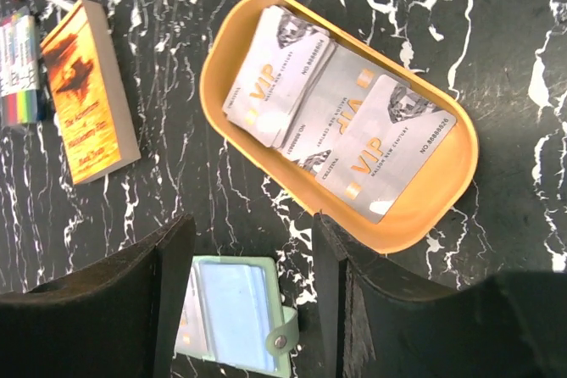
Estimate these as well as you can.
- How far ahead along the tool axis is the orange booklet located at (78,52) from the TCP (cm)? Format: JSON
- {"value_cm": 27.7}
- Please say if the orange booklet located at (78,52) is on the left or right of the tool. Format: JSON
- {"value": "left"}
